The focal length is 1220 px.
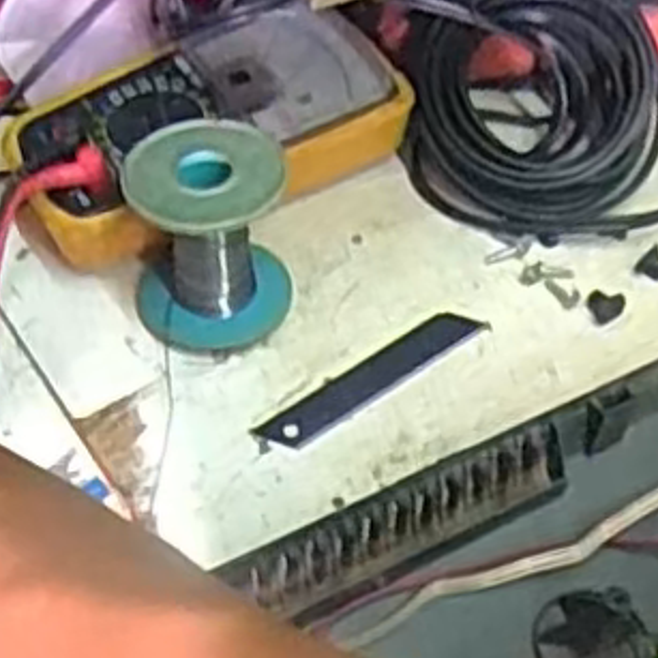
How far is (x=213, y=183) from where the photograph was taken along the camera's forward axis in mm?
451

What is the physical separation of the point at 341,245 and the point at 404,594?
0.548ft

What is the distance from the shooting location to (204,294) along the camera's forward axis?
475 millimetres

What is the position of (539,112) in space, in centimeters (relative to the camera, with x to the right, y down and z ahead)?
(9.6, -10.0, 57.3)

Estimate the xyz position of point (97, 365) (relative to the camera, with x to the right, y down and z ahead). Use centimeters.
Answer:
(-9.2, 1.4, 47.8)

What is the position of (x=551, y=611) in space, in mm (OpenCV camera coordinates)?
(72, 92, 403)

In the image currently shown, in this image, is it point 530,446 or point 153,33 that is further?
point 153,33

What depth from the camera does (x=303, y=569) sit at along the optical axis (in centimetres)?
38.2

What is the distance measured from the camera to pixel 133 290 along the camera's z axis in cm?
50.4

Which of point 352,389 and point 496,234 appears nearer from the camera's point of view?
point 352,389

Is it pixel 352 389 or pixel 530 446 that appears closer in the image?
pixel 530 446

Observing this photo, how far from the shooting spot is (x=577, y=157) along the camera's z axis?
519 mm

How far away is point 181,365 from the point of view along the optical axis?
47.5cm

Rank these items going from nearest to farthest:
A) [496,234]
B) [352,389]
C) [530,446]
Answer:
[530,446] → [352,389] → [496,234]

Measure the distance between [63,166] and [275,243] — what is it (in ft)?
0.319

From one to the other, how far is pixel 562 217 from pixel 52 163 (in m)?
0.211

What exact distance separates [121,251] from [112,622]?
0.232 m

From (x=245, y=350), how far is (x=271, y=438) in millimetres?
42

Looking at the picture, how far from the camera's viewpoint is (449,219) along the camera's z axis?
524mm

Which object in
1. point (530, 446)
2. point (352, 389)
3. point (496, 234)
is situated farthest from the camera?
point (496, 234)

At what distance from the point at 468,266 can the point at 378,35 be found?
0.370 ft

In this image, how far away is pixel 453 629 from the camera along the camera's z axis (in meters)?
0.407

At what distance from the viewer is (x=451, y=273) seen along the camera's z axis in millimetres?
507
